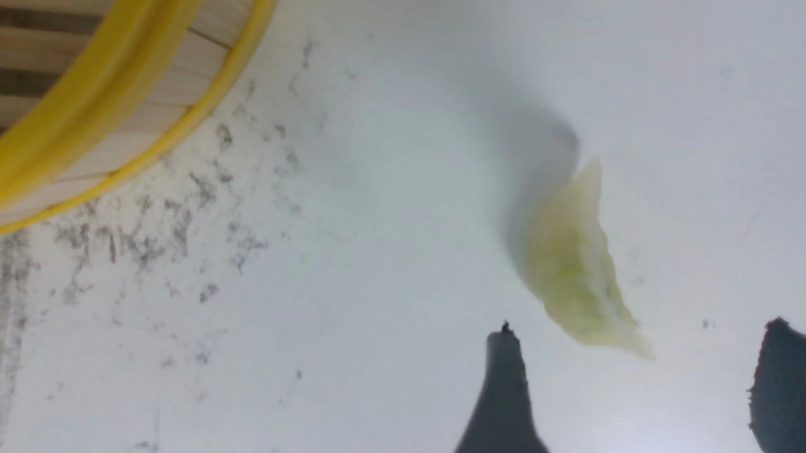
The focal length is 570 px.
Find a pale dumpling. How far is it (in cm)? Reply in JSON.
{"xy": [572, 268], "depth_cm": 15.9}
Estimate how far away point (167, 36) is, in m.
0.105
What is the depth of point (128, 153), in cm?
14.4
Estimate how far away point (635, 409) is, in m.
0.186
